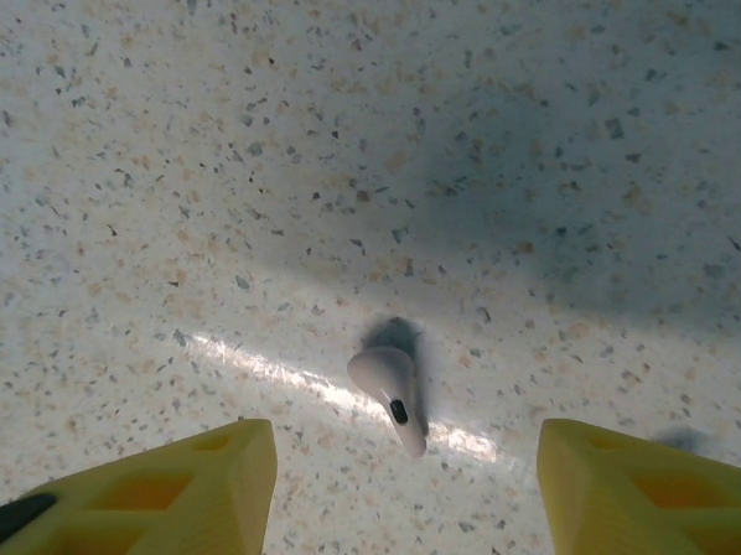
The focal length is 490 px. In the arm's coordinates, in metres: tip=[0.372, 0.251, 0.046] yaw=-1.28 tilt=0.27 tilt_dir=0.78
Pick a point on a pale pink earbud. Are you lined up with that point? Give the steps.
Pale pink earbud: pixel (392, 399)
Where the gripper would land: (418, 379)
Error right in the picture: about -0.005 m
Error up in the picture: about -0.004 m
Picture right, in the arm's axes = (cos(yaw), sin(yaw)) = (cos(-1.28), sin(-1.28)) = (0.287, -0.958)
Picture up, in the arm's axes = (-sin(yaw), cos(yaw)) = (0.958, 0.287)
Move = error right * picture right + error up * picture up = -0.005 * (0.287, -0.958) + (-0.004) * (0.958, 0.287) = (-0.005, 0.004) m
Target = tip + move = (0.372, 0.251) + (-0.005, 0.004) = (0.367, 0.255) m
Length of the move = sqrt((-0.005)^2 + 0.004^2) = 0.006 m
Lined up (within 0.02 m)? 0.006 < 0.02, so yes
